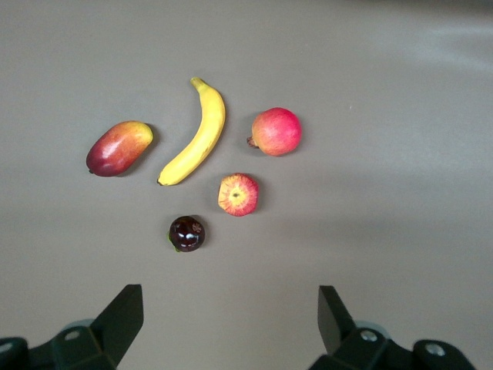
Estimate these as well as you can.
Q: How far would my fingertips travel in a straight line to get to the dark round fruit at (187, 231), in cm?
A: 33.8 cm
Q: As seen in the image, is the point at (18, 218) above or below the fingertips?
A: above
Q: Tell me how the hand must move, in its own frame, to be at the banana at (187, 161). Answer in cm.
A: left 9.1 cm / up 7.7 cm / forward 33.3 cm
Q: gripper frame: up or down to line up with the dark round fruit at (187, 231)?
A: down
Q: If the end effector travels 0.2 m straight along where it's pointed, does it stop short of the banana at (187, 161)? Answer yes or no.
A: yes
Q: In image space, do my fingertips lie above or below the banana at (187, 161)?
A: below
